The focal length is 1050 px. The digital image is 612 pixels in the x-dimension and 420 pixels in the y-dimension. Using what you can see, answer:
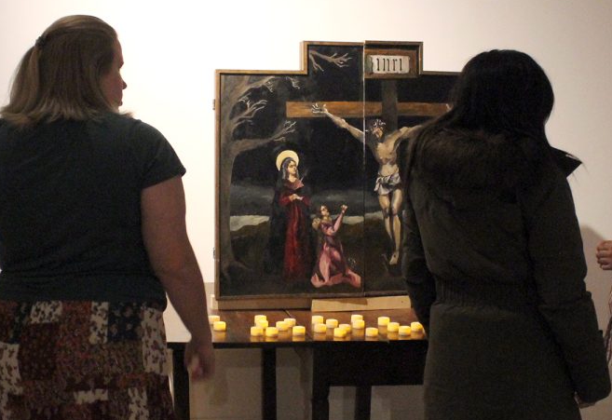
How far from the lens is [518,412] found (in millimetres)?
2369

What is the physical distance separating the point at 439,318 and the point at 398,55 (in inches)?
69.9

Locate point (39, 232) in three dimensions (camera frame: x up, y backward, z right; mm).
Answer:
(-48, -2259, -571)

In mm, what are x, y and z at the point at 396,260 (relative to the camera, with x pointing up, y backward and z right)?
(-196, -4122, 354)

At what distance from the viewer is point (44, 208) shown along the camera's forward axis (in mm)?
2246

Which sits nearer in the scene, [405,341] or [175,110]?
[405,341]

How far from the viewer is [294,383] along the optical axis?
14.9ft

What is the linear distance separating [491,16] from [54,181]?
2.74 metres

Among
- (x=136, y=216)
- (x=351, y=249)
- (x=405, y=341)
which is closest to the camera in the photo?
(x=136, y=216)

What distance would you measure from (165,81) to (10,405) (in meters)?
2.19

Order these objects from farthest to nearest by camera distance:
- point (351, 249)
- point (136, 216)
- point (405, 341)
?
point (351, 249), point (405, 341), point (136, 216)

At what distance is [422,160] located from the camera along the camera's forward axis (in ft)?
7.86

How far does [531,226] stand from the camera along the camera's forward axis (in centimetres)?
232

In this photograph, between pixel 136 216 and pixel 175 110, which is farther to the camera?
pixel 175 110

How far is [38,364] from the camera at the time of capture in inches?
90.5

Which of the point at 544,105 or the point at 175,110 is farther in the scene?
the point at 175,110

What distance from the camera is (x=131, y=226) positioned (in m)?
2.29

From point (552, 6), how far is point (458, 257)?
2511mm

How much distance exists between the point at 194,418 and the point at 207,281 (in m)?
0.59

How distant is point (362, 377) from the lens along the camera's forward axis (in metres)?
3.49

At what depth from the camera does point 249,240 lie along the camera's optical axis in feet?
13.3

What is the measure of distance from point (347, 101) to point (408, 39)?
23.0 inches

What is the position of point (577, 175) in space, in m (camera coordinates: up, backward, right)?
(0.15, -4.64, 1.20)
